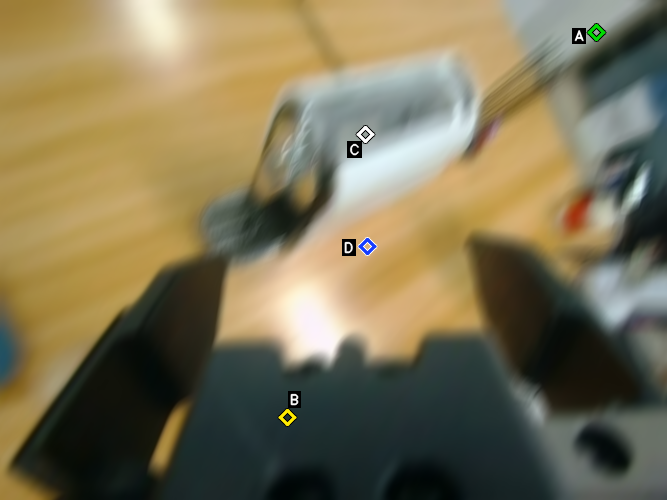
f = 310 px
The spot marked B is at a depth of 46 mm.
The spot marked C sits 257 mm from the camera.
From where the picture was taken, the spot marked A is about 1650 mm away.
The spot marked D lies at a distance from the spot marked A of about 2215 mm.
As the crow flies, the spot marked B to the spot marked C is 252 mm.
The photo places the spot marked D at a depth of 488 mm.
